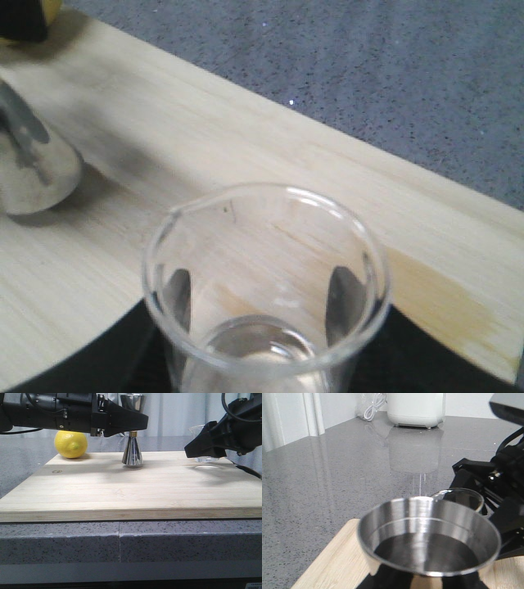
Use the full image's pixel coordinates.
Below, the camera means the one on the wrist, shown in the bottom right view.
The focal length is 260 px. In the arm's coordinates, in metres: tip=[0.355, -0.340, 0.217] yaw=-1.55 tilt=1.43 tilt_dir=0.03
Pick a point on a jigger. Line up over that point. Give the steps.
Jigger: at (430, 550)
Spot straight below the gripper: (421, 582)
Offset right in the image ≈ 0.004 m
Offset up in the image ≈ -0.002 m
Image right, in the arm's axes = (cos(yaw), sin(yaw)) = (cos(-1.55), sin(-1.55)) = (0.021, -1.000)
Image up, in the arm's axes = (-sin(yaw), cos(yaw)) = (1.000, 0.021)
Move = offset right × image right + offset up × image up = 0.004 × (0.021, -1.000) + (-0.002) × (1.000, 0.021) = (-0.002, -0.004) m
Goal = tip + move = (0.355, -0.340) + (-0.002, -0.004) = (0.353, -0.344) m
Length of the move = √((-0.002)² + (-0.004)²) = 0.004 m
Lined up before the move (within 0.02 m)? 0.004 < 0.02, so yes
